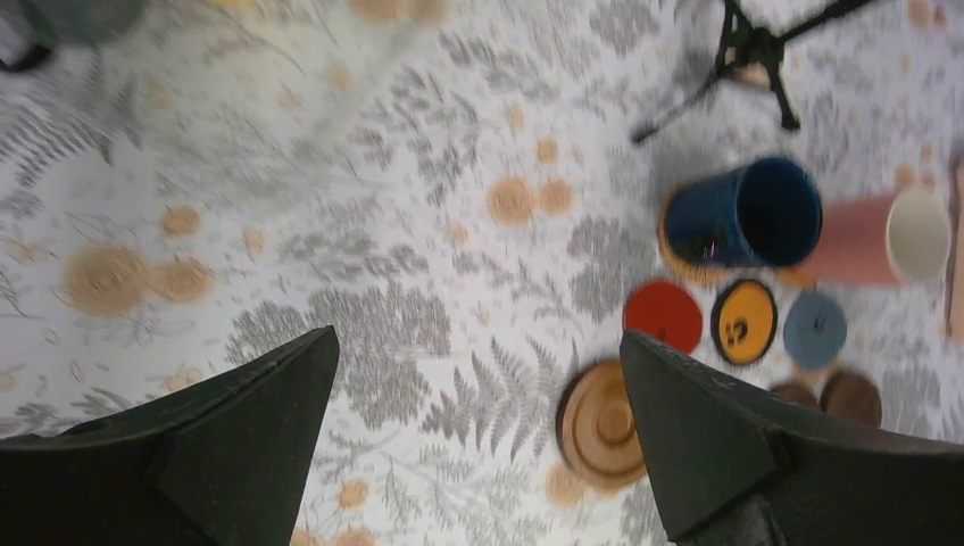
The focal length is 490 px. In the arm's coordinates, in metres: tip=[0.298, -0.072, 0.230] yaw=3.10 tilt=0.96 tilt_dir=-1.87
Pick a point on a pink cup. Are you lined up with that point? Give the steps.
Pink cup: at (884, 236)
Spot straight below the gripper: (376, 315)
Error right in the picture ≈ 0.379 m
Error up in the picture ≈ 0.063 m
Picture right, in the arm's axes = (cos(yaw), sin(yaw)) = (cos(3.10), sin(3.10)) = (-0.999, 0.042)
Picture up, in the arm's axes = (-sin(yaw), cos(yaw)) = (-0.042, -0.999)
Move = error right · picture right + error up · picture up = 0.379 · (-0.999, 0.042) + 0.063 · (-0.042, -0.999) = (-0.381, -0.047) m
Goal = tip + move = (0.298, -0.072) + (-0.381, -0.047) = (-0.083, -0.119) m
Length of the move = √((-0.381)² + (-0.047)²) = 0.384 m
Lined up (within 0.02 m)? 0.384 ≥ 0.02, so no
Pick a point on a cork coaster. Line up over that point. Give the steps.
Cork coaster: at (597, 437)
Spot straight below the gripper: (376, 315)
Error right in the picture ≈ 0.182 m
Error up in the picture ≈ -0.104 m
Picture right, in the arm's axes = (cos(yaw), sin(yaw)) = (cos(3.10), sin(3.10)) = (-0.999, 0.042)
Picture up, in the arm's axes = (-sin(yaw), cos(yaw)) = (-0.042, -0.999)
Move = error right · picture right + error up · picture up = 0.182 · (-0.999, 0.042) + (-0.104) · (-0.042, -0.999) = (-0.177, 0.112) m
Goal = tip + move = (0.298, -0.072) + (-0.177, 0.112) = (0.121, 0.040) m
Length of the move = √((-0.177)² + 0.112²) = 0.209 m
Lined up before moving (within 0.02 m)? 0.209 ≥ 0.02, so no
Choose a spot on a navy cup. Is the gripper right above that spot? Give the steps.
Navy cup: at (754, 193)
Spot straight below the gripper: (376, 315)
Error right in the picture ≈ 0.312 m
Error up in the picture ≈ 0.104 m
Picture right, in the arm's axes = (cos(yaw), sin(yaw)) = (cos(3.10), sin(3.10)) = (-0.999, 0.042)
Picture up, in the arm's axes = (-sin(yaw), cos(yaw)) = (-0.042, -0.999)
Move = error right · picture right + error up · picture up = 0.312 · (-0.999, 0.042) + 0.104 · (-0.042, -0.999) = (-0.316, -0.091) m
Goal = tip + move = (0.298, -0.072) + (-0.316, -0.091) = (-0.018, -0.163) m
Length of the move = √((-0.316)² + (-0.091)²) = 0.329 m
Lined up (within 0.02 m)? 0.329 ≥ 0.02, so no
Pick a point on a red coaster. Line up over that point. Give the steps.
Red coaster: at (661, 313)
Spot straight below the gripper: (376, 315)
Error right in the picture ≈ 0.251 m
Error up in the picture ≈ 0.000 m
Picture right, in the arm's axes = (cos(yaw), sin(yaw)) = (cos(3.10), sin(3.10)) = (-0.999, 0.042)
Picture up, in the arm's axes = (-sin(yaw), cos(yaw)) = (-0.042, -0.999)
Move = error right · picture right + error up · picture up = 0.251 · (-0.999, 0.042) + 0.000 · (-0.042, -0.999) = (-0.251, 0.011) m
Goal = tip + move = (0.298, -0.072) + (-0.251, 0.011) = (0.047, -0.061) m
Length of the move = √((-0.251)² + 0.011²) = 0.251 m
Lined up before moving (within 0.02 m)? 0.251 ≥ 0.02, so no
